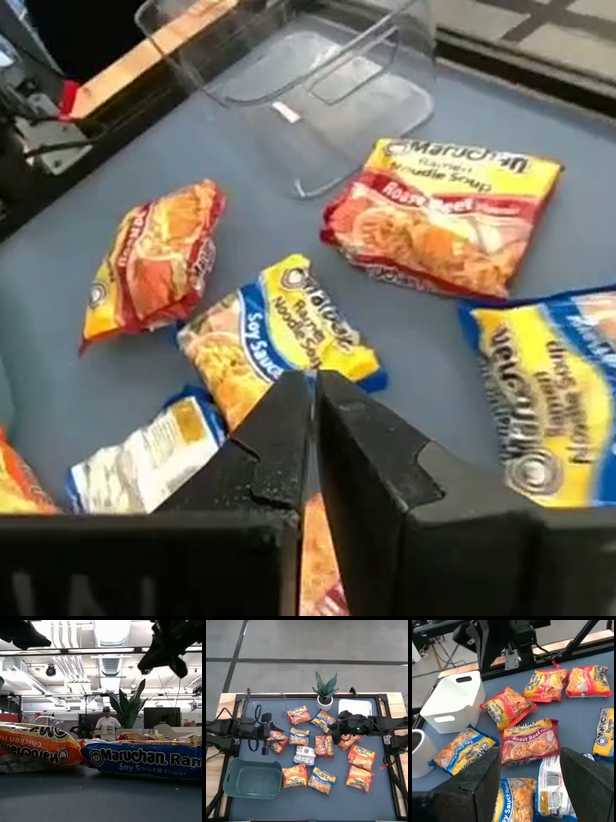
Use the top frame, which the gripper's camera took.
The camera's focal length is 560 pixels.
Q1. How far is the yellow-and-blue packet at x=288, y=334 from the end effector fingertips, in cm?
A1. About 22.9 centimeters.

